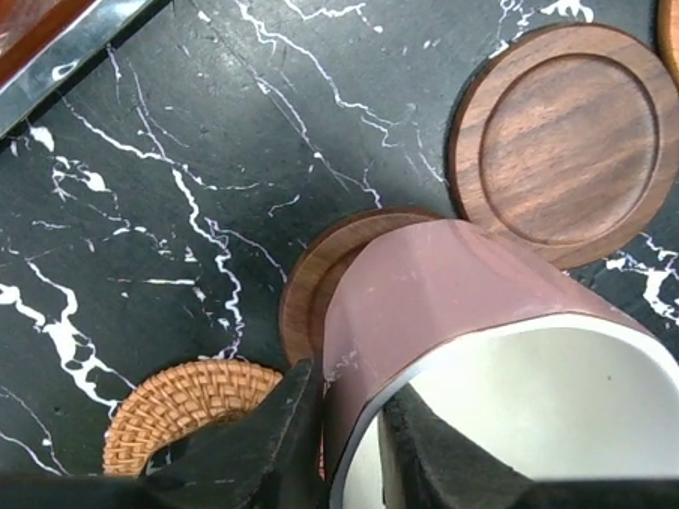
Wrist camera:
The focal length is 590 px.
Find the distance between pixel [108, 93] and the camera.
The camera is 20.8 centimetres from pixel [108, 93].
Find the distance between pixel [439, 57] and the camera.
The camera is 21.3 centimetres from pixel [439, 57].
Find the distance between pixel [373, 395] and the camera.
The camera is 11.4 centimetres from pixel [373, 395].
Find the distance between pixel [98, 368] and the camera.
The camera is 23.4 centimetres from pixel [98, 368].
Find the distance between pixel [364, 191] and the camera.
The camera is 22.3 centimetres from pixel [364, 191].
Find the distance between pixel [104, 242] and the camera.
The camera is 22.1 centimetres from pixel [104, 242].
